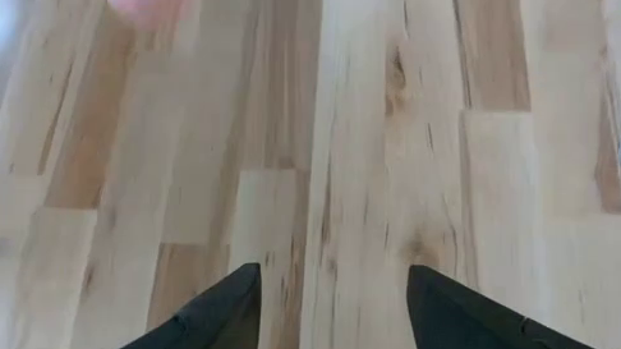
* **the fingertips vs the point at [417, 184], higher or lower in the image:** lower
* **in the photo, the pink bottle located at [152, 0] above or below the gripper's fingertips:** above
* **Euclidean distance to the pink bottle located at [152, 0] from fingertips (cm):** 30.0
